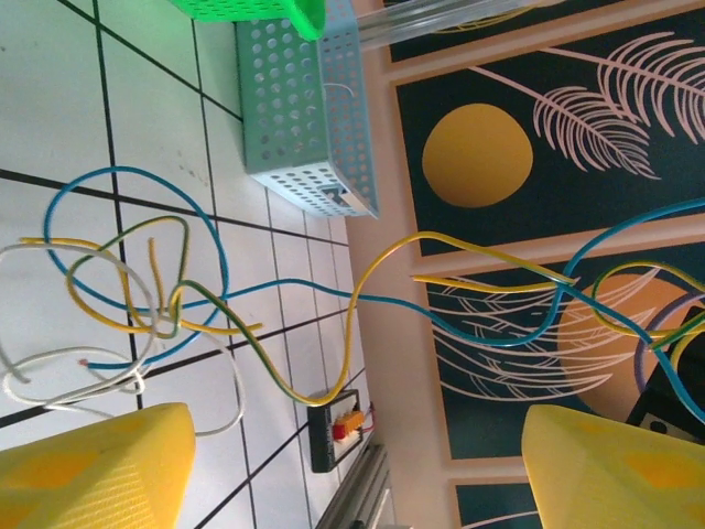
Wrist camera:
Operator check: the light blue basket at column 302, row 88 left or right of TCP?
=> Left.
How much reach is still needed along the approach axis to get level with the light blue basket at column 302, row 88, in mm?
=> ~341 millimeters.
